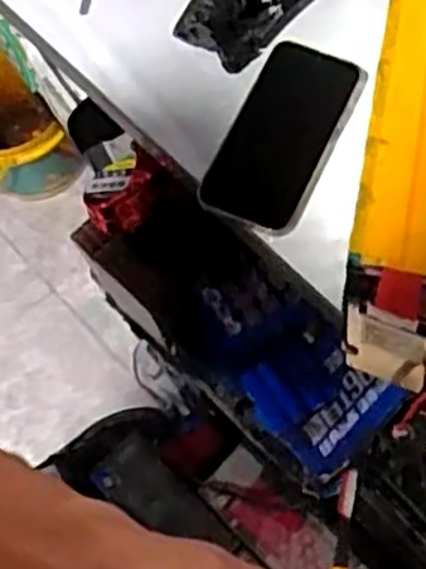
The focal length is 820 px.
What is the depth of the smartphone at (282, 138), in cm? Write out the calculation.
Edges: (327, 53), (241, 223)
Physical size across the line of sight ~ 15.1 cm
Size in pixels = sqrt((327 - 241)**2 + (223 - 53)**2) = 191 px
Distance = focal length * physical size / size in pixels = 820 * 15.1 / 191 = 64.8 cm
